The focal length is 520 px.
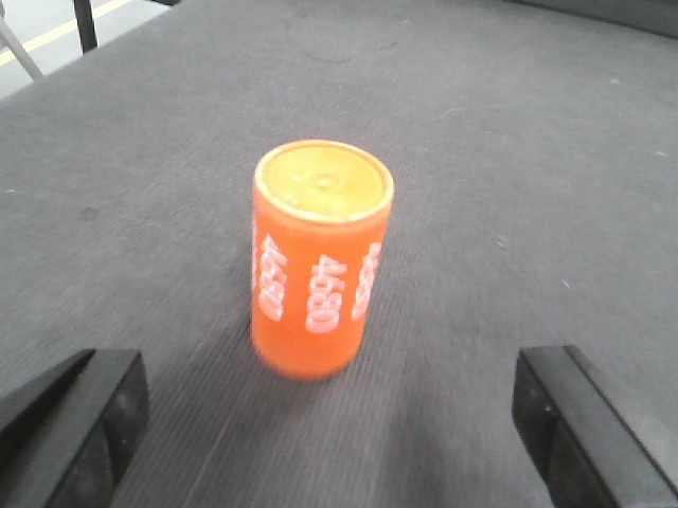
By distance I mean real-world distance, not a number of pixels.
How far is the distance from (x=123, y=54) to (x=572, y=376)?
0.35 metres

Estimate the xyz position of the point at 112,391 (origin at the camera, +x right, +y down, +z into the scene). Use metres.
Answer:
(-0.038, 0.029, 0.095)

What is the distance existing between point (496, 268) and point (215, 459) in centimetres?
15.0

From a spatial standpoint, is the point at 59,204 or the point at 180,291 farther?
the point at 59,204

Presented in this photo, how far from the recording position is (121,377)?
9.9 centimetres

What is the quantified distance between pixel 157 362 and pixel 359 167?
3.91 inches

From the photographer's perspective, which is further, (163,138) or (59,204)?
(163,138)

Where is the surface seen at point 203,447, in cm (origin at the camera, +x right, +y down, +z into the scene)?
(-3.8, 6.8, 16.5)

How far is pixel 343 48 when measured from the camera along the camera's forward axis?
15.87 inches

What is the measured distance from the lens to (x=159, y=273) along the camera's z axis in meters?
0.22

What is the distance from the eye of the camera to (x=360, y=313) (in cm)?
17.4

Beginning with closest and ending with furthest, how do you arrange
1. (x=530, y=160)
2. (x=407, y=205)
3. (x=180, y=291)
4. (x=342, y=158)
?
(x=342, y=158) < (x=180, y=291) < (x=407, y=205) < (x=530, y=160)

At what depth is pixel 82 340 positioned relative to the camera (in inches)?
7.46

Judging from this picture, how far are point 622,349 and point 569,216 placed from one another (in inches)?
3.36

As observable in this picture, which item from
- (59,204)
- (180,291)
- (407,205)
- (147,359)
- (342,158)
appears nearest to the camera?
(342,158)

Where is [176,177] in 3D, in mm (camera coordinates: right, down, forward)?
(-75, -27, 266)

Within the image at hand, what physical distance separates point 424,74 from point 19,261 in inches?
11.43

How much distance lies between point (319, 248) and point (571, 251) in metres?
0.17

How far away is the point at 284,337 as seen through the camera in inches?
6.74

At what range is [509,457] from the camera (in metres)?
0.17

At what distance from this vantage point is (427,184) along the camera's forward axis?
288 millimetres

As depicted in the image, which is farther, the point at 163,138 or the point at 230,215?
the point at 163,138

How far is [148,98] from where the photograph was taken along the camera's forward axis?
0.32m
